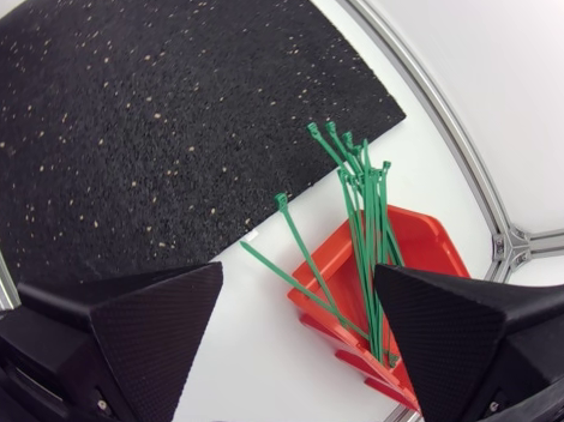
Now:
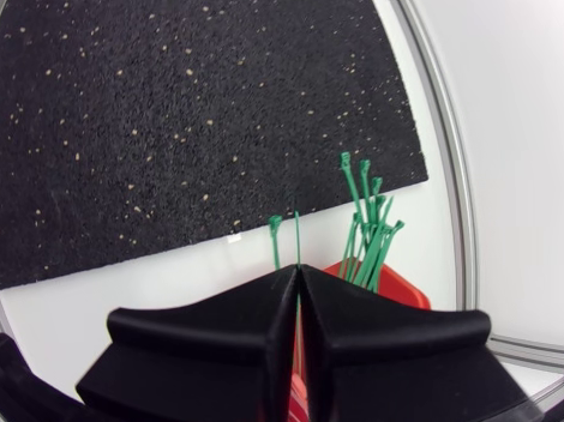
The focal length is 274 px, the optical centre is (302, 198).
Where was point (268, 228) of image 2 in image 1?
[279, 213]
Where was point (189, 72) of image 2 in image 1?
[157, 116]
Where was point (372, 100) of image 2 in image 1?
[324, 68]
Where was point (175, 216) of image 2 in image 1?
[195, 237]
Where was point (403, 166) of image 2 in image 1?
[377, 113]
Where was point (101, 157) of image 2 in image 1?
[115, 216]
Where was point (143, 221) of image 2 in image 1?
[170, 252]
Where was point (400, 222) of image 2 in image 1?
[386, 162]
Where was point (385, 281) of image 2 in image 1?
[396, 219]
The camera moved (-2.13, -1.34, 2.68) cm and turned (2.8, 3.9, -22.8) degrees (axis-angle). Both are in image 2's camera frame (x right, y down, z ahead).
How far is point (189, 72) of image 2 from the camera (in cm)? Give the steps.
Match in image 1: (157, 116)
Lens distortion: too large to triangulate
Estimated depth ~ 23.4 cm
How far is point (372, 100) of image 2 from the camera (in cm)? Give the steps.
Match in image 1: (324, 68)
Lens distortion: too large to triangulate
Estimated depth ~ 35.5 cm
